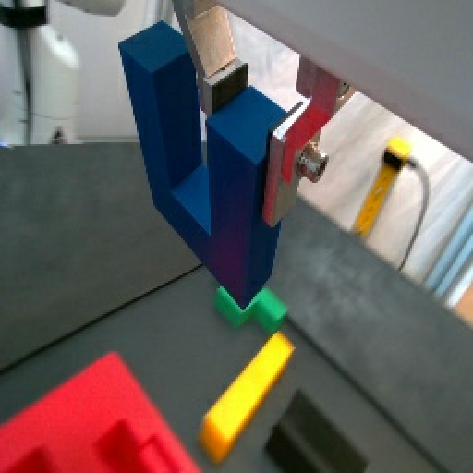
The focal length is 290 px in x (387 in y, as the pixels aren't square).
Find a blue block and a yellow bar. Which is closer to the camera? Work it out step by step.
Blue block: at (215, 206), depth ~ 15.5 cm
Yellow bar: at (220, 427), depth ~ 36.1 cm
Comparison: 15.5 < 36.1
Answer: blue block
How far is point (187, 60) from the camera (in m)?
0.158
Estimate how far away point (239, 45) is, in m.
0.875
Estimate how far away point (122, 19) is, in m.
0.878
